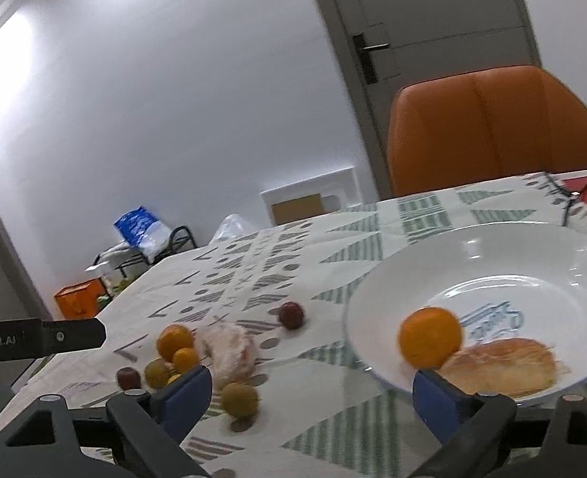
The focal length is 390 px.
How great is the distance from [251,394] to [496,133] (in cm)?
75.2

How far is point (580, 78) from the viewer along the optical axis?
1069 mm

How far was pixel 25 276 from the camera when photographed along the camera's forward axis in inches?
93.98

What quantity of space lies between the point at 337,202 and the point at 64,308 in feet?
6.732

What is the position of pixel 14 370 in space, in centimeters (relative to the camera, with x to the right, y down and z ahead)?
(-199.6, 86.4, 215.8)

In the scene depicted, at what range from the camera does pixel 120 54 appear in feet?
5.952

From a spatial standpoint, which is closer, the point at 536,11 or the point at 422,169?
the point at 422,169

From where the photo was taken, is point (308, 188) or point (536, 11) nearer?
point (536, 11)

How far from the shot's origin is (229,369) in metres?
0.304

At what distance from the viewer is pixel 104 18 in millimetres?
1746

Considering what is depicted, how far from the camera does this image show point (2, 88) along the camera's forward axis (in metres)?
2.053

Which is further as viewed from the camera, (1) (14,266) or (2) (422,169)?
(1) (14,266)

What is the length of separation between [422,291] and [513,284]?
0.253 ft

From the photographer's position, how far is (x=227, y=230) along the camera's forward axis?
185.3cm

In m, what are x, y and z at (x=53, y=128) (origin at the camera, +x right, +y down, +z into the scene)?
(-1.507, -0.730, 2.082)

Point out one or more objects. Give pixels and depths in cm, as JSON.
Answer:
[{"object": "white plate", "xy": [579, 268], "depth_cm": 24.0}]

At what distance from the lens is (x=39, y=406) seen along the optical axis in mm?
74

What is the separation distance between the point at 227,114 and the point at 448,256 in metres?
1.699
